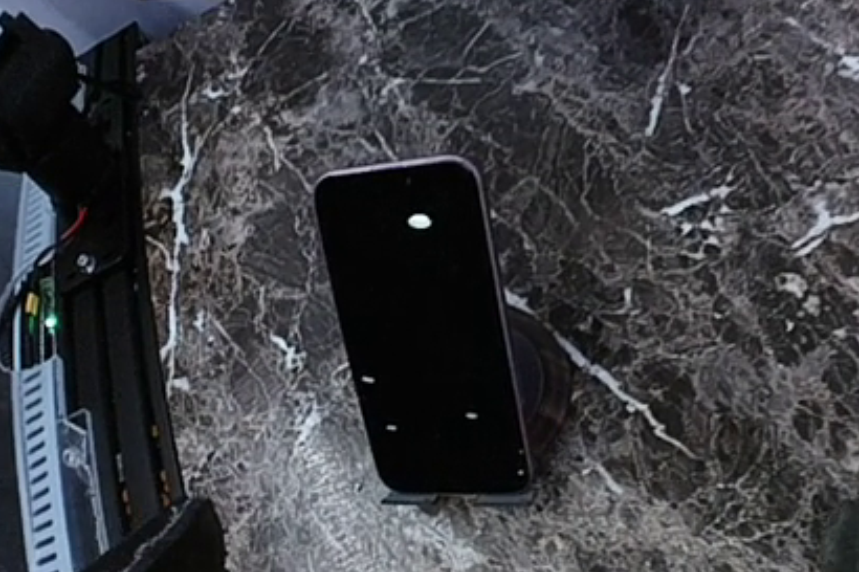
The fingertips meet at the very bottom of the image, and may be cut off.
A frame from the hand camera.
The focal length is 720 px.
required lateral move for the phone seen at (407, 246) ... left
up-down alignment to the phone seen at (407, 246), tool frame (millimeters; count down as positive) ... 51
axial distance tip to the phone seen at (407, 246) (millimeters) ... 173
